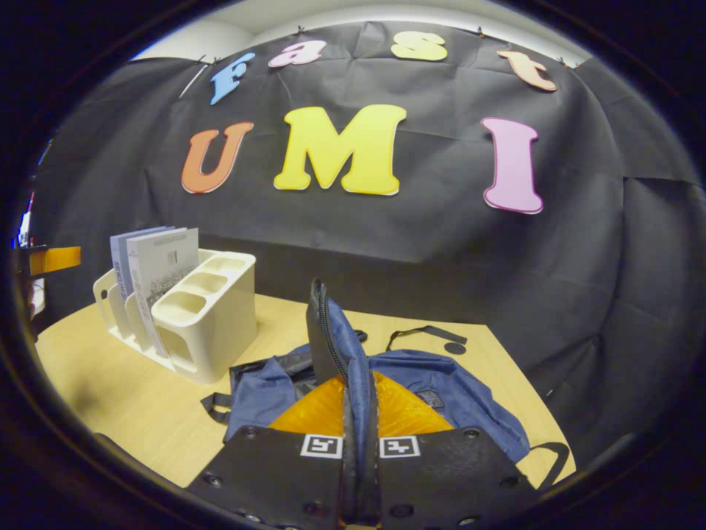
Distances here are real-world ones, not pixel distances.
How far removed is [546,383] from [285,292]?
1013 mm

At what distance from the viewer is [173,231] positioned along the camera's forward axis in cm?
36.6

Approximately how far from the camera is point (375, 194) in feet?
2.012

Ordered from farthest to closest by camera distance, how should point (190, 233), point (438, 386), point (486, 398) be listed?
point (190, 233), point (438, 386), point (486, 398)

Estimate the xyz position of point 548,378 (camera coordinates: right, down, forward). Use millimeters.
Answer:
(721, 449, 568)

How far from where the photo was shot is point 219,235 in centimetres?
71.7

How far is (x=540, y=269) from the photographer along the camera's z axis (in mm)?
533

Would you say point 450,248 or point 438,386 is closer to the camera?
point 438,386

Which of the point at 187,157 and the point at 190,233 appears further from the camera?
the point at 187,157

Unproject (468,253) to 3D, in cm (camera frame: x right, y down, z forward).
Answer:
(30.0, -4.0, 58.0)

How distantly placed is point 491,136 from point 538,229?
31.8cm

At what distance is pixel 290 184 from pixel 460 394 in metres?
0.707

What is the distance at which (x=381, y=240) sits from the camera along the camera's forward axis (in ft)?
2.037

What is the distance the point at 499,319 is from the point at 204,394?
2.449 feet

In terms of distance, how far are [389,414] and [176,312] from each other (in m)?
0.382

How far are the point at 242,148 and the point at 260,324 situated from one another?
0.649 meters

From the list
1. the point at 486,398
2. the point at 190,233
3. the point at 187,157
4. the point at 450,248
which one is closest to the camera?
the point at 486,398

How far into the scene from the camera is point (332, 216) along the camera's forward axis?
0.643 meters

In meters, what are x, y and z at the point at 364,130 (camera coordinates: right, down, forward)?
(0.029, -0.436, 0.592)

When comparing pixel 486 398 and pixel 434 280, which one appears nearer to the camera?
pixel 486 398

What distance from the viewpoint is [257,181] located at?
67.9 centimetres

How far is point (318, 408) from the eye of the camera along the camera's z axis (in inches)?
3.54

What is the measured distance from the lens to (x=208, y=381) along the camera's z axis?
0.978ft
